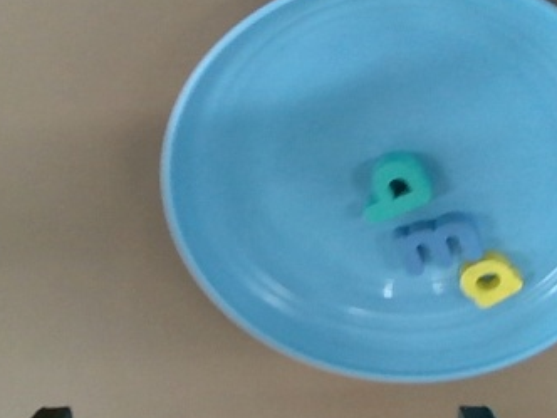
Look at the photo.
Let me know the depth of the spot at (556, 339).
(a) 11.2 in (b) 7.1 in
(a)
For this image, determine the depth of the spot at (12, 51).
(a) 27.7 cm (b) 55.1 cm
(a)
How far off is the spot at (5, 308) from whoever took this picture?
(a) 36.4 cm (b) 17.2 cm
(a)
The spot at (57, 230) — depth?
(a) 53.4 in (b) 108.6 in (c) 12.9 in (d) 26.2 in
(c)
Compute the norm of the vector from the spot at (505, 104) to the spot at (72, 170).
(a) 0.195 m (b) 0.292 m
(a)
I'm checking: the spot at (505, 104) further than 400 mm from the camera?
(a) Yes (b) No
(b)
